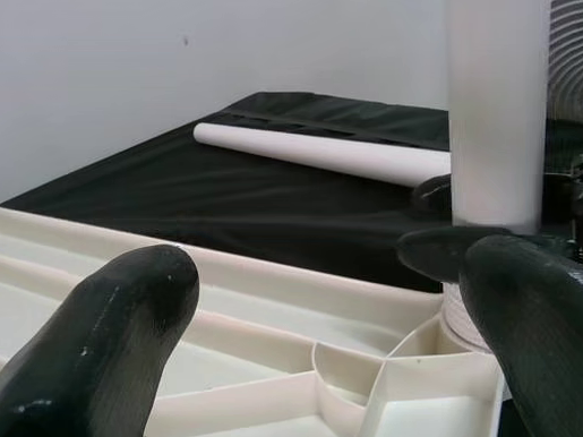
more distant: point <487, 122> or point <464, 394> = point <464, 394>
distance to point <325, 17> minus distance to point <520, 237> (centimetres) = 62.0
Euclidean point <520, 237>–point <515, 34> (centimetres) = 8.0
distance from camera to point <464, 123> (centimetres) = 19.0
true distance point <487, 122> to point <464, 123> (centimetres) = 0.9
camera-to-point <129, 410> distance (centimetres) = 6.9
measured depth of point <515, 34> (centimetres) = 16.7
